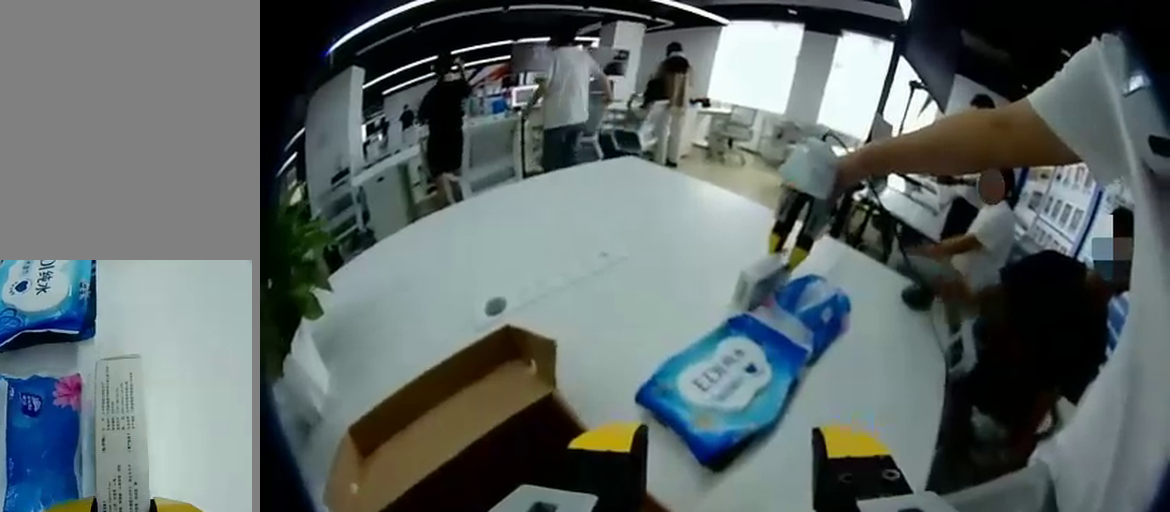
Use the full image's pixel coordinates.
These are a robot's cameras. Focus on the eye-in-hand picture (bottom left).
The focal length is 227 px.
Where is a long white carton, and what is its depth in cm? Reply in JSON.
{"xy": [124, 436], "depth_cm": 11.6}
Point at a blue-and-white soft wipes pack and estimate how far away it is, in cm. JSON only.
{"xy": [38, 286], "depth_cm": 18.9}
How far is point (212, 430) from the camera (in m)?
0.181
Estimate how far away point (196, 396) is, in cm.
19.1
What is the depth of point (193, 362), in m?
0.201
